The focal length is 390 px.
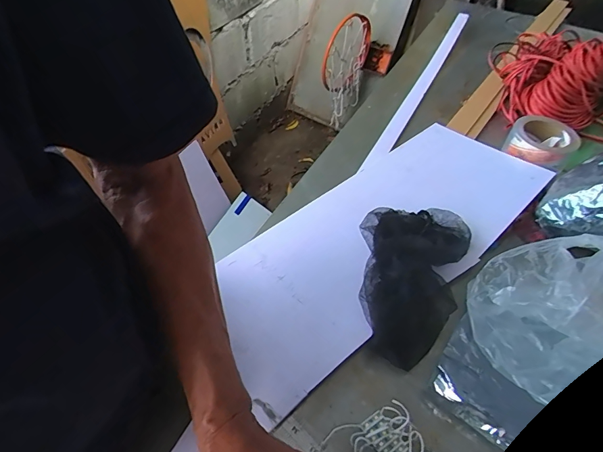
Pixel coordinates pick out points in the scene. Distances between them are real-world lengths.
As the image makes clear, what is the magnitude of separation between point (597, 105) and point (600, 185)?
1.238 feet

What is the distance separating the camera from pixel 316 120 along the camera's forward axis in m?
1.96

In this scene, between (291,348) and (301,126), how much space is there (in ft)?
5.55

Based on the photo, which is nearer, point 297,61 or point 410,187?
point 410,187

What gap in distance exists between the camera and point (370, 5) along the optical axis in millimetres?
1717

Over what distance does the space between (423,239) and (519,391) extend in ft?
0.62

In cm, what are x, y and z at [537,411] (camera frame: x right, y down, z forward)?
(21.8, 17.1, 36.4)

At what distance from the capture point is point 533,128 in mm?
706

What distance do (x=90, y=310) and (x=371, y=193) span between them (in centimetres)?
44.7

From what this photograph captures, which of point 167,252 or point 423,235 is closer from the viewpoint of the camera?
point 167,252

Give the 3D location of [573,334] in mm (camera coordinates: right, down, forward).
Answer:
(247, 99, 358)

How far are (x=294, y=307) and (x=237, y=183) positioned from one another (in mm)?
1193

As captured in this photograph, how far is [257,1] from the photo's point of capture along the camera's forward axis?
1.44 metres

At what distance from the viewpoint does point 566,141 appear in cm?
64.5

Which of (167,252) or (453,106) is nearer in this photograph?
(167,252)

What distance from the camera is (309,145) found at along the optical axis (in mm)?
1900

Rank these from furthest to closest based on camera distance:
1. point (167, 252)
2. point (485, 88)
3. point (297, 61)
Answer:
point (297, 61) → point (485, 88) → point (167, 252)

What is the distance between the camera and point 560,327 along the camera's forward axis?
1.192 feet

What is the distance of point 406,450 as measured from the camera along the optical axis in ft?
1.23

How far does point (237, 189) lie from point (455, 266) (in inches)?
47.11

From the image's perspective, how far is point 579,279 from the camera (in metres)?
0.39

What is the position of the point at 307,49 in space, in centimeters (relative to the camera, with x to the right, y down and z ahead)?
(3.1, -85.9, 191.4)

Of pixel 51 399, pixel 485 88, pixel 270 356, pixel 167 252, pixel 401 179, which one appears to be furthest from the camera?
pixel 485 88
